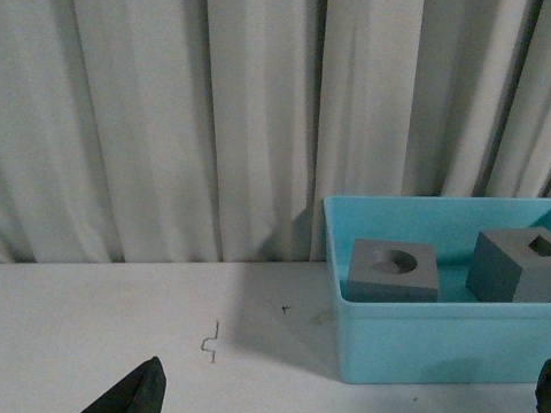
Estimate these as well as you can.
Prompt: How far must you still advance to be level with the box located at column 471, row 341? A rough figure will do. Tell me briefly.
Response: Close to 24 centimeters.

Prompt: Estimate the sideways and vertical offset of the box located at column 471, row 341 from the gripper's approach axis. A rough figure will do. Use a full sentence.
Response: It's 15 centimeters to the right and 19 centimeters down in the gripper's frame.

